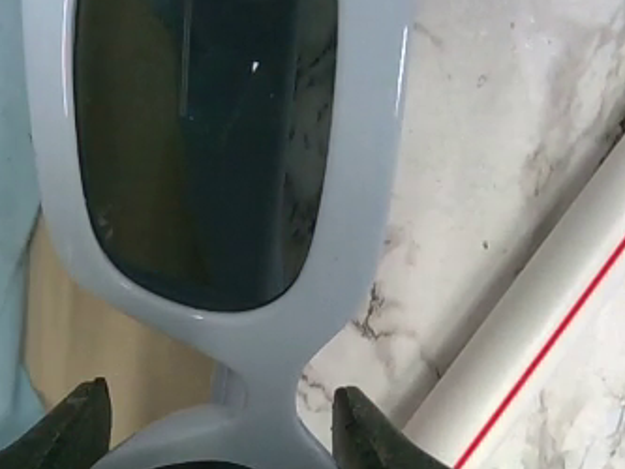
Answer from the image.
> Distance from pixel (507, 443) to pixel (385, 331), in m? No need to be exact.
Around 0.06 m.
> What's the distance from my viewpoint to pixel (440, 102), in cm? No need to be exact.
Looks like 23 cm.
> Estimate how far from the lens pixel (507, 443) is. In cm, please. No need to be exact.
It's about 24 cm away.
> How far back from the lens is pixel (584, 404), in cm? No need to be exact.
That's 25 cm.
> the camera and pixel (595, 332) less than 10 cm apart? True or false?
False
